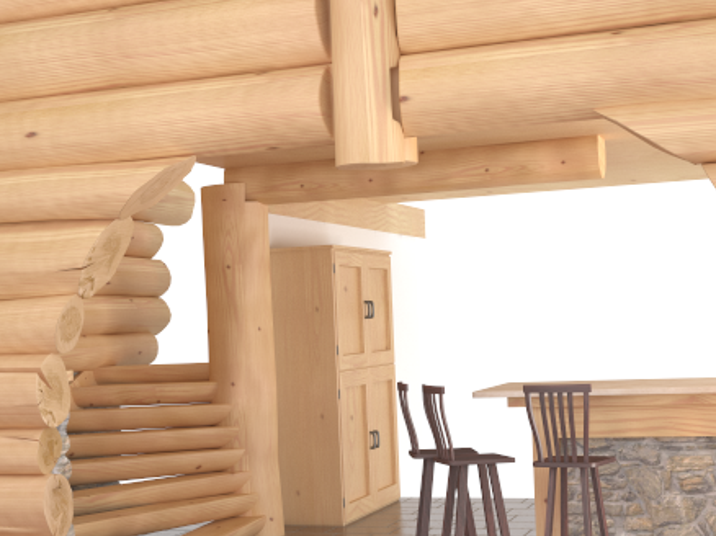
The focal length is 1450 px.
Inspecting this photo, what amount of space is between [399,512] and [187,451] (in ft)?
8.14

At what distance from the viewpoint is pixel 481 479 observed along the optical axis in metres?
9.31

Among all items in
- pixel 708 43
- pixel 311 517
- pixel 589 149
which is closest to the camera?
pixel 708 43

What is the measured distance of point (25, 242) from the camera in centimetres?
875

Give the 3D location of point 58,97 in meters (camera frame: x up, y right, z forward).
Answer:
(1.04, -1.82, 8.71)

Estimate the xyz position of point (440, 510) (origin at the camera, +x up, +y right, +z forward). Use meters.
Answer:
(-2.19, 0.74, 13.16)

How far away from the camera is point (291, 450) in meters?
12.5

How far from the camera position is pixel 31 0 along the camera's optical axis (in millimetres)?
8749

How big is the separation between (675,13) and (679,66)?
0.30 metres

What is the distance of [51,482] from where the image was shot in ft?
28.3

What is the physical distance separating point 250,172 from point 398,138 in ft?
12.8

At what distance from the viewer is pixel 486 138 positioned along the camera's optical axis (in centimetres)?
1083

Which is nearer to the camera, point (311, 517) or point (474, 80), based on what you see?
point (474, 80)

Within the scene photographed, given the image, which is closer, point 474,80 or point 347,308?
point 474,80

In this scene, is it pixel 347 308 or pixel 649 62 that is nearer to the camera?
pixel 649 62

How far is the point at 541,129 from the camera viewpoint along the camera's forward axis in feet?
34.6

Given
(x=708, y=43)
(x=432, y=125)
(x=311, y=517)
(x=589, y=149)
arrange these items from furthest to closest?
(x=311, y=517) → (x=589, y=149) → (x=432, y=125) → (x=708, y=43)

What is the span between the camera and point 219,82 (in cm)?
835

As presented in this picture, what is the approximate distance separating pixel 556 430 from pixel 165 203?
5772 mm

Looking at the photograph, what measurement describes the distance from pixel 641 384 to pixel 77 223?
3722 millimetres

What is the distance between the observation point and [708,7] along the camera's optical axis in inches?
300

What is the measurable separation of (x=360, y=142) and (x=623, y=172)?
21.9ft

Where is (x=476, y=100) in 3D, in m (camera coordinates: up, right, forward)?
(0.88, 0.62, 7.87)
